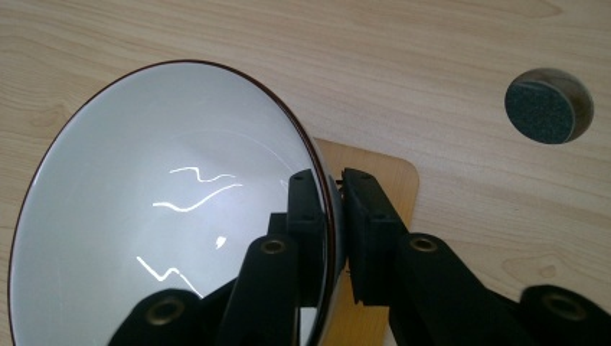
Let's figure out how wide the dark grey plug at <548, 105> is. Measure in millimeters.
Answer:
51 mm wide.
